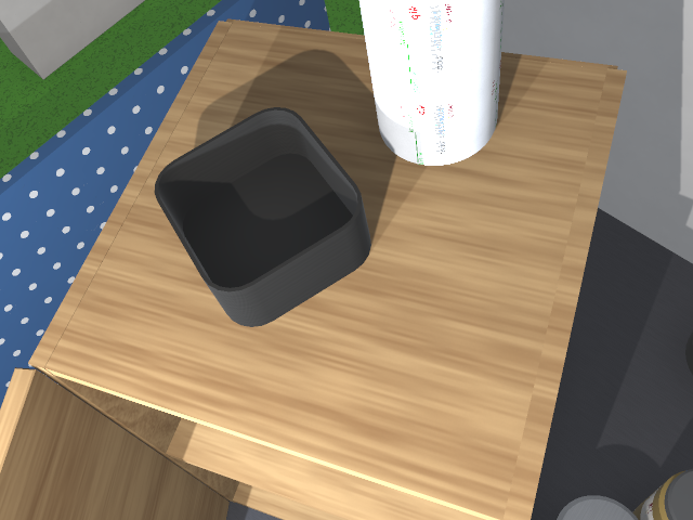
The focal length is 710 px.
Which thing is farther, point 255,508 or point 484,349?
point 255,508

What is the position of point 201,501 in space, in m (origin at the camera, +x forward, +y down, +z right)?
(0.676, 0.233, -0.140)

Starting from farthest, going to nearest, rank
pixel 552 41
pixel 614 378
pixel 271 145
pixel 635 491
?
pixel 552 41 > pixel 614 378 > pixel 635 491 > pixel 271 145

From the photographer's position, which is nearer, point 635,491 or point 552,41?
point 635,491

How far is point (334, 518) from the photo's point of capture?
72.5cm

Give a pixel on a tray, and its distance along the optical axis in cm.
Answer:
(265,216), 43.2 cm

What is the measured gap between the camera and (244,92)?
0.490 m

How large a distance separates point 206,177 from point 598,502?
0.431 meters

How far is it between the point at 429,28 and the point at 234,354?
0.200 m

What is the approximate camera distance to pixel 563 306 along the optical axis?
0.380 metres

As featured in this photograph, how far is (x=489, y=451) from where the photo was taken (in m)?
0.349

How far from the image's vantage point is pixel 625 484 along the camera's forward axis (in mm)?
716

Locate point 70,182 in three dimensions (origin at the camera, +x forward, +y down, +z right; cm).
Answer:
(85.1, -9.5, -33.9)

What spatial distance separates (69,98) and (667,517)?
6.138 feet

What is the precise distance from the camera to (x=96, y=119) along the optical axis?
32.55 inches

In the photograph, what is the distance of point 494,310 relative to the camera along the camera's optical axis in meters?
0.385

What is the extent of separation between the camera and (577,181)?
1.367ft

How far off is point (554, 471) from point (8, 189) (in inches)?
26.39
